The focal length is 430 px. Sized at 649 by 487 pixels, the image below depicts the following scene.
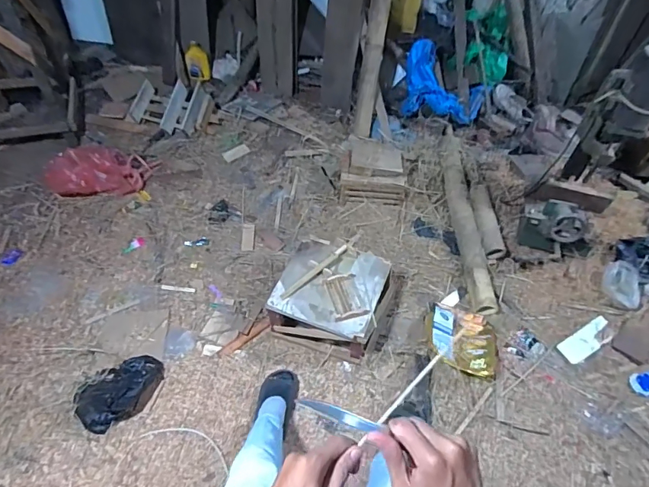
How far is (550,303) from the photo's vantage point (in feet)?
4.732

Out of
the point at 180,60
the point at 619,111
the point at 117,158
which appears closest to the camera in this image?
the point at 619,111

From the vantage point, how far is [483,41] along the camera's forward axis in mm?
1894

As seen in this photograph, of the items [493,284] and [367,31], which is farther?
[367,31]

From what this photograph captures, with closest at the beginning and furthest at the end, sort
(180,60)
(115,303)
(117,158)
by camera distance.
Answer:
1. (115,303)
2. (117,158)
3. (180,60)

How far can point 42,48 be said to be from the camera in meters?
1.789

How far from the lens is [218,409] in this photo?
120.1 centimetres

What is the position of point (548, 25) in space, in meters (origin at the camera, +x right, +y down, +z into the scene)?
(0.996, -0.973, 1.900)

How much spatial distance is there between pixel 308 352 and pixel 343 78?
4.405 feet

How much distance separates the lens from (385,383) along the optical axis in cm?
126.9

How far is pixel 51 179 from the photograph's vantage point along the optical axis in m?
1.569

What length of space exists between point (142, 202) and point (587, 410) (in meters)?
1.657

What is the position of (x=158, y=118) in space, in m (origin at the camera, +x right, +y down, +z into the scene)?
(-0.750, -0.565, 1.921)

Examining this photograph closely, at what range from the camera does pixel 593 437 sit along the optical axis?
3.942 ft

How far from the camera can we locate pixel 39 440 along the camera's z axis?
42.13 inches

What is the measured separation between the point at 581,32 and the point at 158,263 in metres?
2.021

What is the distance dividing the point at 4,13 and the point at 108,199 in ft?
2.532

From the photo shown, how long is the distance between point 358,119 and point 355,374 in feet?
3.760

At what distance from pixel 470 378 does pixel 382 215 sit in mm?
674

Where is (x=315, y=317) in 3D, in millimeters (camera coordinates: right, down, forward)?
(-25, 212, 1215)

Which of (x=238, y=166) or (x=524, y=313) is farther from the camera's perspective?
(x=238, y=166)

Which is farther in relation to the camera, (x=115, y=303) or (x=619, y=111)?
(x=115, y=303)

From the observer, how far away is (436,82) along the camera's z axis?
1915 millimetres
